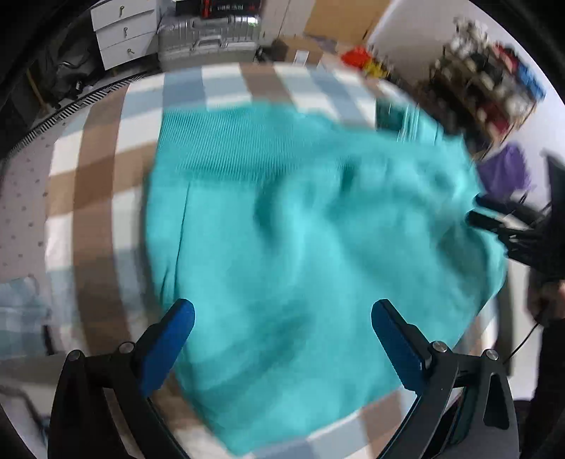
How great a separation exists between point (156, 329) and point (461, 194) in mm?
404

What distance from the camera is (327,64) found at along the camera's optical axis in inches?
39.28

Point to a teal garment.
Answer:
(300, 247)

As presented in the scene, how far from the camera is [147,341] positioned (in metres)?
0.07

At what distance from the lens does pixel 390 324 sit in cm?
8.6

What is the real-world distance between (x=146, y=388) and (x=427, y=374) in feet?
0.32

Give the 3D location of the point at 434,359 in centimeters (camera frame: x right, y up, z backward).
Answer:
(5.6, -4.4, -5.7)

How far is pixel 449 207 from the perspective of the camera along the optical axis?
0.826 ft

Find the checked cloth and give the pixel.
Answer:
[95, 184]

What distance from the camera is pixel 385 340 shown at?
9.0 centimetres

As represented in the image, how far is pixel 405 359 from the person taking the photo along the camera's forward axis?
0.225 ft

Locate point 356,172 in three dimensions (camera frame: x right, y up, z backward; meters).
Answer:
(0.076, 0.070, -0.208)

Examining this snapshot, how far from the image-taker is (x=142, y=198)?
189mm

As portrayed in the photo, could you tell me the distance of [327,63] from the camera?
99.6 cm

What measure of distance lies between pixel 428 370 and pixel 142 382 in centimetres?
9.8
